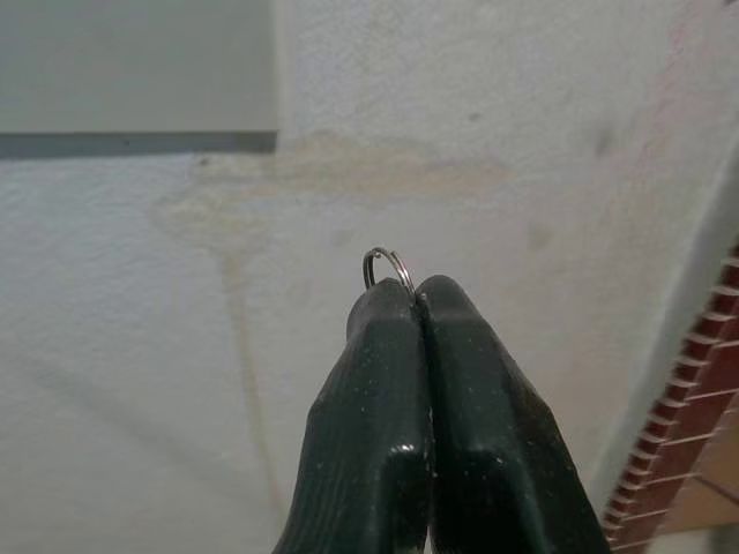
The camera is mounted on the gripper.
The scene depth at the spot at (482, 411) is 6.0cm.
The scene depth at the spot at (327, 263) is 24.9cm.
The scene depth at the spot at (213, 236) is 23.4cm.
